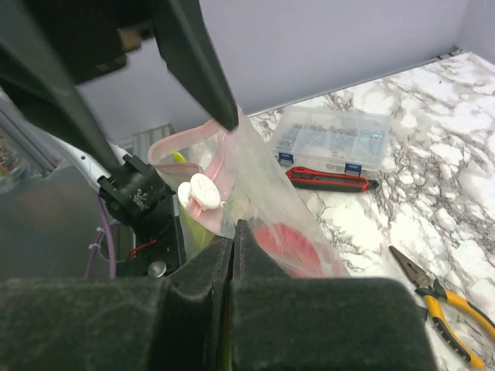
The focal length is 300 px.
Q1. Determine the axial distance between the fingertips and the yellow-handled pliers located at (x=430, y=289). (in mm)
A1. Around 64 mm forward.

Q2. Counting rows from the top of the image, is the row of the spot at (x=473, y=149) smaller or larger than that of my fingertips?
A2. The row number is smaller for the spot at (x=473, y=149).

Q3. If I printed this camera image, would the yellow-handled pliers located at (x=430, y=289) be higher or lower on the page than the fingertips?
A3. In the camera image, the yellow-handled pliers located at (x=430, y=289) appears lower than the fingertips.

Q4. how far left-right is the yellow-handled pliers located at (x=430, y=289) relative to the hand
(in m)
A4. From here, 0.24 m to the right.

